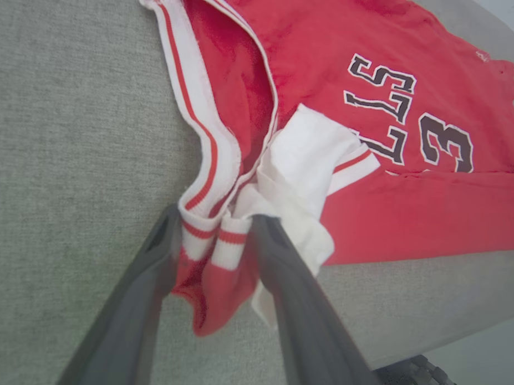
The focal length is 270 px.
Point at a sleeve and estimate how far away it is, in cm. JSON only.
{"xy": [429, 214], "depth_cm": 22.3}
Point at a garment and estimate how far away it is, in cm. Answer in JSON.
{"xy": [437, 189], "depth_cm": 22.8}
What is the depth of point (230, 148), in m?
0.14
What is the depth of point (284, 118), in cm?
17.7
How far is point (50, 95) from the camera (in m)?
0.13
